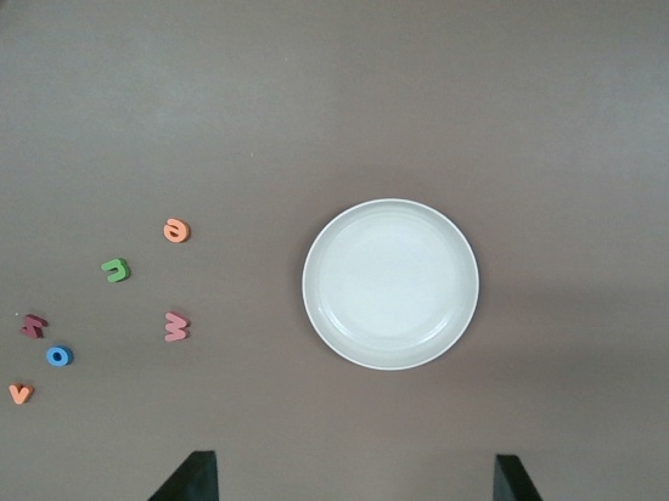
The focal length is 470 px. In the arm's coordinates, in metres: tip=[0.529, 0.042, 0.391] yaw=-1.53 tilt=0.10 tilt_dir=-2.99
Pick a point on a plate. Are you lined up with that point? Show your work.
Plate: pixel (389, 280)
Going straight down, the gripper lands at: (374, 271)
Gap right in the image ≈ 0.018 m
Gap up in the image ≈ -0.011 m
Image right, in the arm's axes = (cos(yaw), sin(yaw)) = (cos(-1.53), sin(-1.53)) = (0.041, -0.999)
Image up, in the arm's axes = (-sin(yaw), cos(yaw)) = (0.999, 0.041)
Move = gap right · image right + gap up · image up = 0.018 · (0.041, -0.999) + (-0.011) · (0.999, 0.041) = (-0.010, -0.018) m
Target = tip + move = (0.529, 0.042) + (-0.010, -0.018) = (0.519, 0.024) m
Distance to move = √((-0.010)² + (-0.018)²) = 0.021 m
Lined up (within 0.02 m)? 0.021 ≥ 0.02, so no
